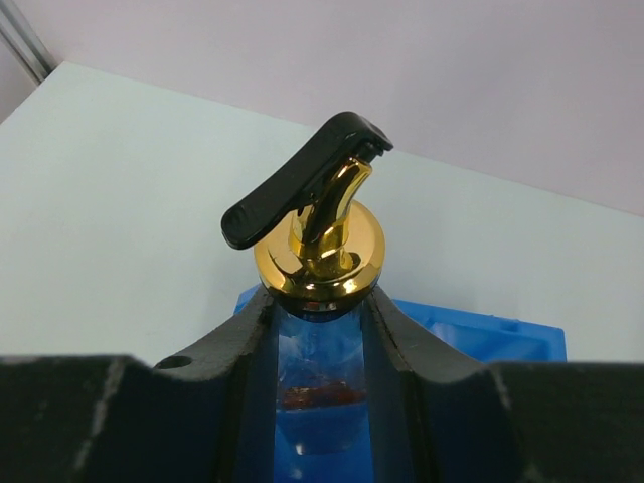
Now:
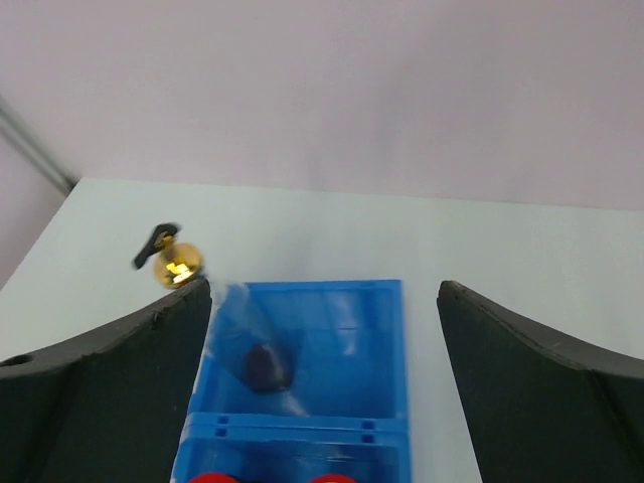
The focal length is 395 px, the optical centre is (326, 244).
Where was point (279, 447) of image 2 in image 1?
out of view
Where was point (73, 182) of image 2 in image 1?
[50, 66]
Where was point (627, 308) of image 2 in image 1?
out of view
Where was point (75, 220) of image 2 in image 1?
[47, 121]
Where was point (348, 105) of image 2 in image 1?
[507, 29]
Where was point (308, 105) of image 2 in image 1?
[441, 15]
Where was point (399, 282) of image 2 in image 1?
[562, 332]
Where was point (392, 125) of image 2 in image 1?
[560, 77]
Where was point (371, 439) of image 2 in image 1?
out of view
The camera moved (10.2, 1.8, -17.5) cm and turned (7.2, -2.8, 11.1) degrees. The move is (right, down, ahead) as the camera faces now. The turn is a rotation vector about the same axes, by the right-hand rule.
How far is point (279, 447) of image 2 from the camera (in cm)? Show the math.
Same point in image 1: out of view, so can't triangulate
Depth: about 38.4 cm
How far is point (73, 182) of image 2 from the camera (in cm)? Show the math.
Same point in image 1: (50, 66)
Lens distortion: small
Corrected for the turn = (50, 66) rotated by (-7.2, 2.8, -11.1) degrees = (65, 177)
Disparity in x = 65 - 73 = -8 px, too small to triangulate
Depth: about 77.6 cm
